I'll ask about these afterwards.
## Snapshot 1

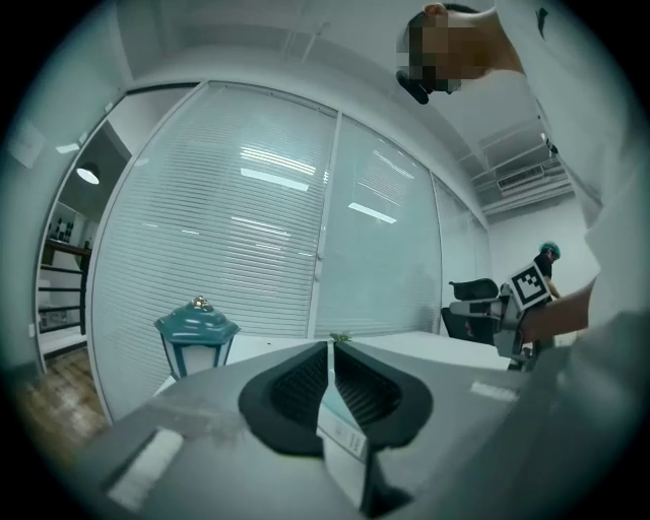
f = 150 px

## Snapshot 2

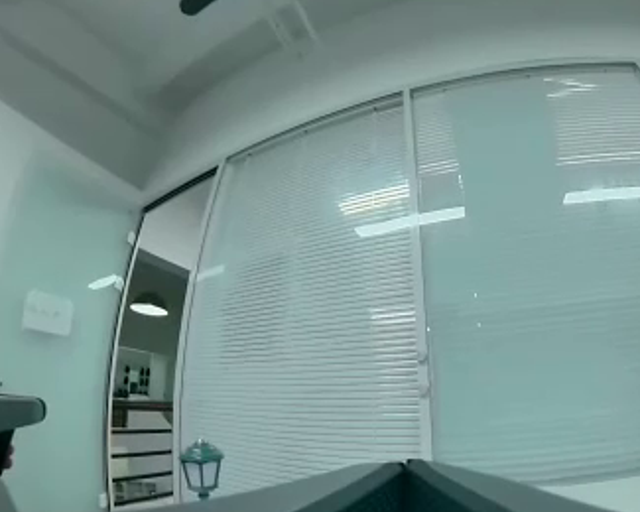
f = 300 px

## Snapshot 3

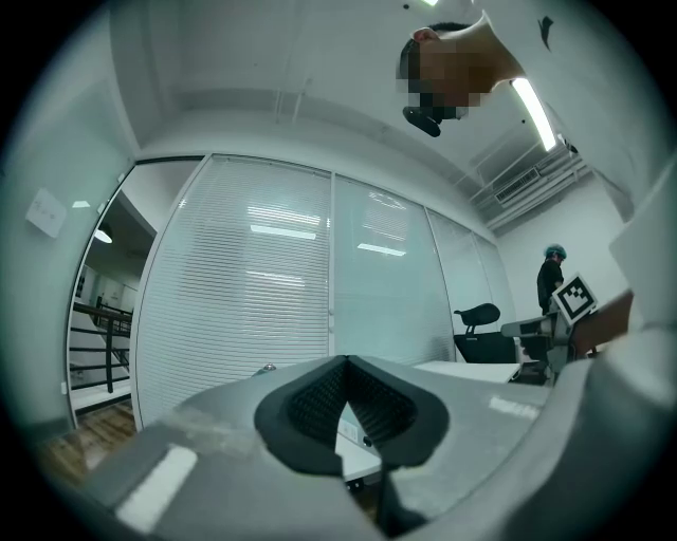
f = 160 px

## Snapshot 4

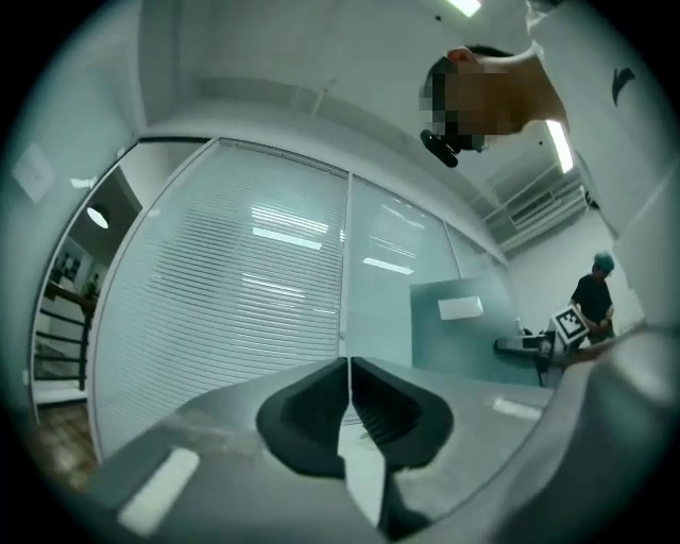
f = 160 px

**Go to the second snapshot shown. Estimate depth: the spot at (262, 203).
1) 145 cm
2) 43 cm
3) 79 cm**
1

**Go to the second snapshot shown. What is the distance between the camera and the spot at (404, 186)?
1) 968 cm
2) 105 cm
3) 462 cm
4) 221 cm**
2

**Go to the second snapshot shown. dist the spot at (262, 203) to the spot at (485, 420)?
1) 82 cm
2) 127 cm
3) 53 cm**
2

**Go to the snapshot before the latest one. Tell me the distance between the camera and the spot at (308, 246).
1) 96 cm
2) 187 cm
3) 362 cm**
1

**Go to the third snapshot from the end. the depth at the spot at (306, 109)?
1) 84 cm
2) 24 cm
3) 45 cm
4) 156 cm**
4

